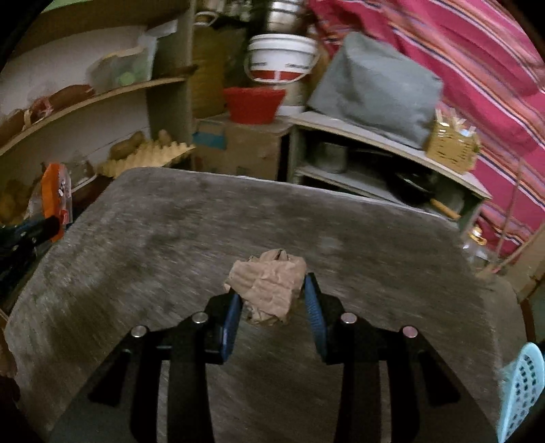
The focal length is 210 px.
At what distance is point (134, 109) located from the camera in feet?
2.033

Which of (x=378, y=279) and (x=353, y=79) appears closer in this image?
(x=378, y=279)

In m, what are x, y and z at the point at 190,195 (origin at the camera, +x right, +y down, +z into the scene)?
(-0.136, -0.046, 0.323)

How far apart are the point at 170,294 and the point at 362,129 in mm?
746

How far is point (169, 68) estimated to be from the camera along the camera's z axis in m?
0.523

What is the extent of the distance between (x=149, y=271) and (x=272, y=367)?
175 mm

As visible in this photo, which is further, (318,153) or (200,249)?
(318,153)

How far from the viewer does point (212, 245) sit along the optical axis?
0.258m

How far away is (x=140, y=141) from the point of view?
66.5 cm

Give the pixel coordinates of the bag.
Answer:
(56,198)

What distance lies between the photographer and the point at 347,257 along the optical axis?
256 mm

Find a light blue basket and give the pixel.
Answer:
[519,385]

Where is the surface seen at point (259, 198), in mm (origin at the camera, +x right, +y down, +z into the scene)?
(-21, -40, 325)

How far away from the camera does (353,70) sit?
0.540 metres

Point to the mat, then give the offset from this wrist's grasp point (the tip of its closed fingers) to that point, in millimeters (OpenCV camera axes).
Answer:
(170,239), offset (-139, -16, 129)

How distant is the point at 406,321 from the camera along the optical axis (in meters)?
0.183

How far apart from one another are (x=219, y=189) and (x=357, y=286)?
253mm

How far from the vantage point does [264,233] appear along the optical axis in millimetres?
278

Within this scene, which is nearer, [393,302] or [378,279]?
[393,302]

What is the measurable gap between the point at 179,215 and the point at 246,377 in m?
0.237

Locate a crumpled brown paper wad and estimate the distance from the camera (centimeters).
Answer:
[269,286], 10.8 centimeters
